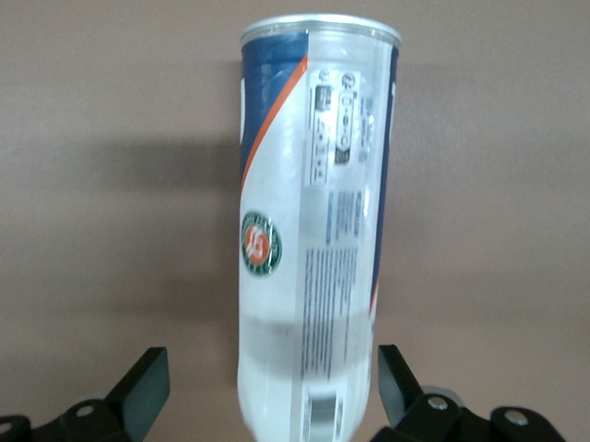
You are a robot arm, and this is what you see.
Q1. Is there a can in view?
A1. Yes.

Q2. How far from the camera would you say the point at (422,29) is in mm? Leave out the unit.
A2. 206

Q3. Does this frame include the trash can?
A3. No.

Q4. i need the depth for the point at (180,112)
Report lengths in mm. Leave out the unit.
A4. 217

